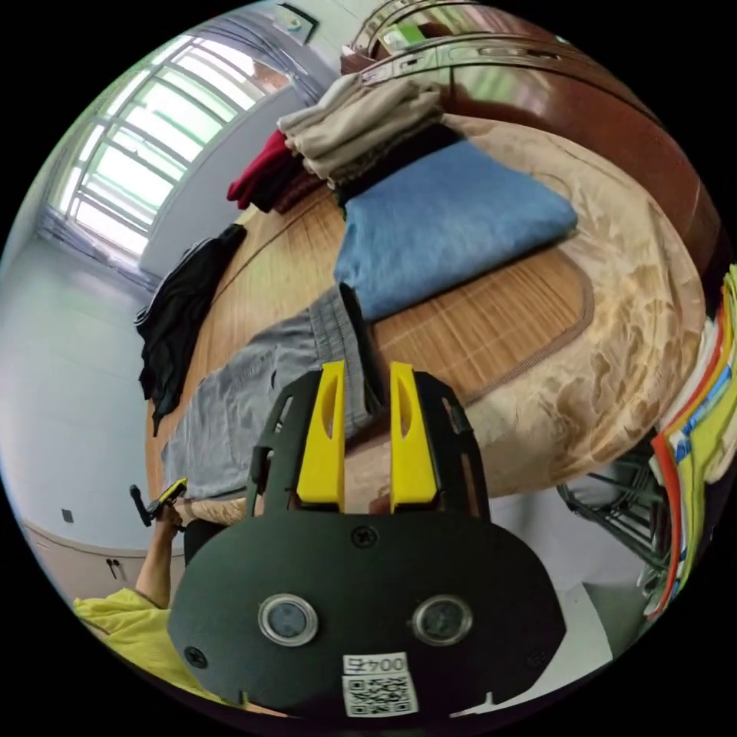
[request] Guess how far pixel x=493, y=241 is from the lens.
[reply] 19.8cm
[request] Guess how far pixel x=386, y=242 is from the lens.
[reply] 29.1cm
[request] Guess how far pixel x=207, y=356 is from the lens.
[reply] 59.8cm
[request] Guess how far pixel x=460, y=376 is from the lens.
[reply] 22.0cm
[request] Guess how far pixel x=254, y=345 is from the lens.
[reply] 40.2cm
